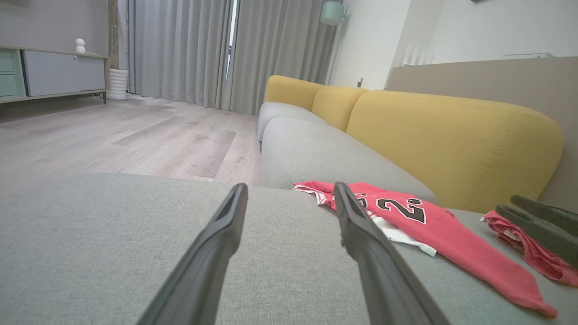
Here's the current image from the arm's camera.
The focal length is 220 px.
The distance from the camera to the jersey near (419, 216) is 37 centimeters.
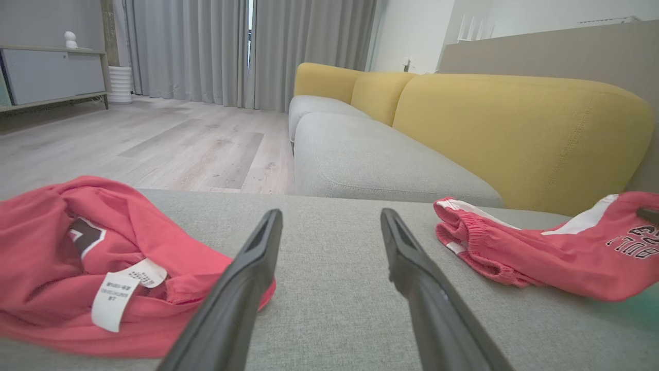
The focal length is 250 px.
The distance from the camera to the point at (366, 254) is 29 centimeters.
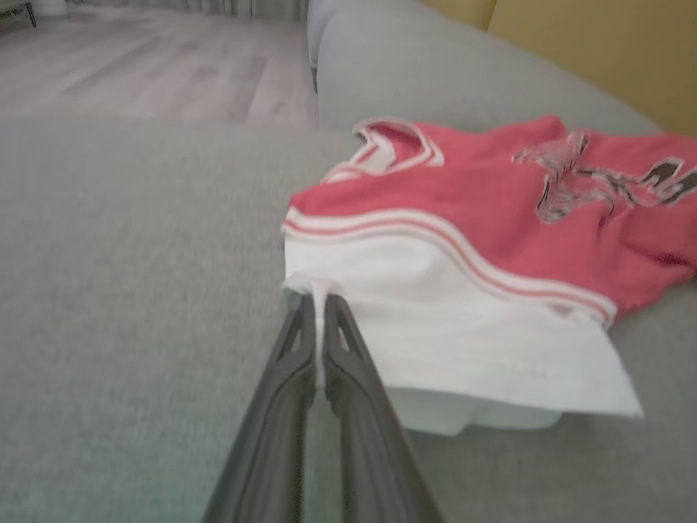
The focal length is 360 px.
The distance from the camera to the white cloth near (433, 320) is 15 centimeters.
